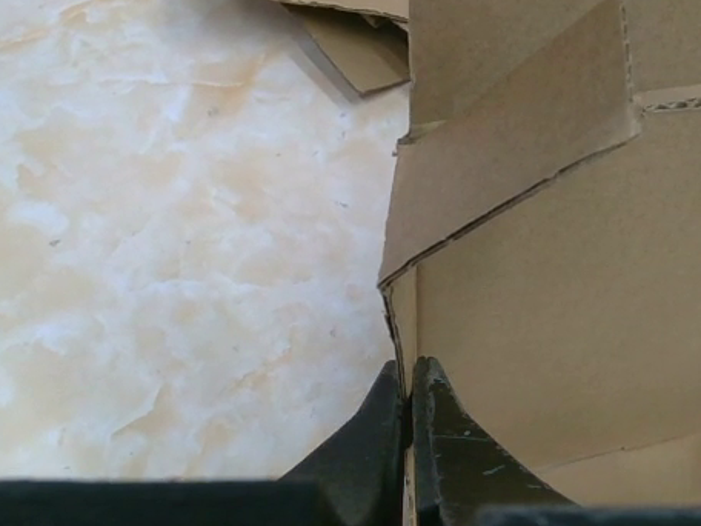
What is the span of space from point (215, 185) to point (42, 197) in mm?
76

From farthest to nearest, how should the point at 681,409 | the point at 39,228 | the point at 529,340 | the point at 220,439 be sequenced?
the point at 39,228 → the point at 220,439 → the point at 681,409 → the point at 529,340

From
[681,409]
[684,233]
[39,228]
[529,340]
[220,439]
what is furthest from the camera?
[39,228]

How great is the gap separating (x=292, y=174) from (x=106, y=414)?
0.14 m

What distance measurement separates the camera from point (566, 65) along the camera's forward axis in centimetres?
9.5

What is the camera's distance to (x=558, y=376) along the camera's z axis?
18.8 centimetres

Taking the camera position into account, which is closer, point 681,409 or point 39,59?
point 681,409

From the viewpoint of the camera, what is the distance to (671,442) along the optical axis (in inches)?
10.01

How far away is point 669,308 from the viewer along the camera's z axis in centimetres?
16.6

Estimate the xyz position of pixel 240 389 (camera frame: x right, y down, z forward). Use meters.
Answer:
(-0.045, 0.053, 0.279)

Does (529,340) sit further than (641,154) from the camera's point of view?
Yes

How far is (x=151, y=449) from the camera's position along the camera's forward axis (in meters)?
0.27

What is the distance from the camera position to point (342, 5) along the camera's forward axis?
0.34 m

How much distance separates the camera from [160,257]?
1.003 feet

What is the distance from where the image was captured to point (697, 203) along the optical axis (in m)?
0.13

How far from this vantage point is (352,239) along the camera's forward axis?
32.0 cm

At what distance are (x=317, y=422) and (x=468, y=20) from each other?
0.21 m

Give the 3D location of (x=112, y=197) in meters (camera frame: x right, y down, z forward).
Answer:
(-0.108, -0.030, 0.318)

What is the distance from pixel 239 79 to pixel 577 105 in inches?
11.60

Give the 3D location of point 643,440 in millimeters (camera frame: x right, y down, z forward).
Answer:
(116, 70, 250)

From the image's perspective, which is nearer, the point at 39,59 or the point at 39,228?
the point at 39,228

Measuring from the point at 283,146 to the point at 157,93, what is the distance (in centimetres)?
7.0

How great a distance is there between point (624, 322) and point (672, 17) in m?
0.09
